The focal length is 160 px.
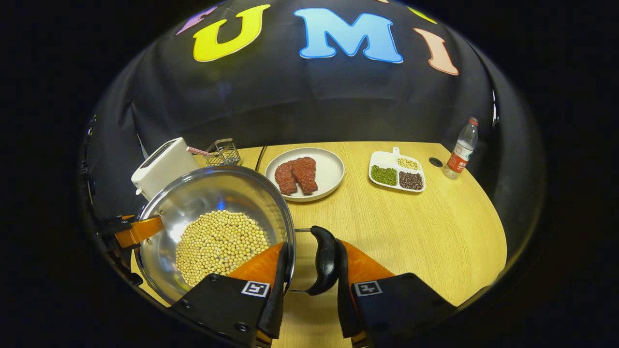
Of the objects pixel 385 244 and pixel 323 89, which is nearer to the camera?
pixel 385 244

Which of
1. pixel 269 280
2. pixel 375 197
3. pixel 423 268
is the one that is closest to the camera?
pixel 269 280

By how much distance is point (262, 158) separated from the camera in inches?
19.38

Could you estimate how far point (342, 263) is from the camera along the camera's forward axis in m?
0.093

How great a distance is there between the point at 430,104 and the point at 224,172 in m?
0.719

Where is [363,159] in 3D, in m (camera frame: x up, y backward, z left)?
(0.065, -0.460, -0.165)

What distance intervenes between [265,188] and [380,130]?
51.5 cm

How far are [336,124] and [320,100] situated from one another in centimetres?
11.3

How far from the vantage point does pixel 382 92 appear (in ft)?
1.387

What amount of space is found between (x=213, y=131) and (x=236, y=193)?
0.504 metres

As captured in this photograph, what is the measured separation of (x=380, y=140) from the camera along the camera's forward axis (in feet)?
1.814

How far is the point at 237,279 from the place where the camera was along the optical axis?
2.49 inches

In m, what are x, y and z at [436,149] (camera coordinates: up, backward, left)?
(0.132, -0.481, -0.520)

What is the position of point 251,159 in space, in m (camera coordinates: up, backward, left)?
(0.070, -0.490, 0.200)

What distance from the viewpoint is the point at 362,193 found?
1.162 ft

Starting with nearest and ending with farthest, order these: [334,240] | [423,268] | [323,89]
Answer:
[334,240] → [423,268] → [323,89]

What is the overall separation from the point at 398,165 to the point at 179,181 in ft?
1.721

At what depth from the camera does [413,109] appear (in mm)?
447

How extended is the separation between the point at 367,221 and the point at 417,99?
0.538 m

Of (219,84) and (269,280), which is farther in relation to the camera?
(219,84)

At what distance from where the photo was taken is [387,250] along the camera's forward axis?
0.234 metres

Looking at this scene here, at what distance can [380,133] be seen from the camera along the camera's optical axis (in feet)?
1.744

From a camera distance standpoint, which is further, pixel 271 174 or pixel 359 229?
pixel 271 174
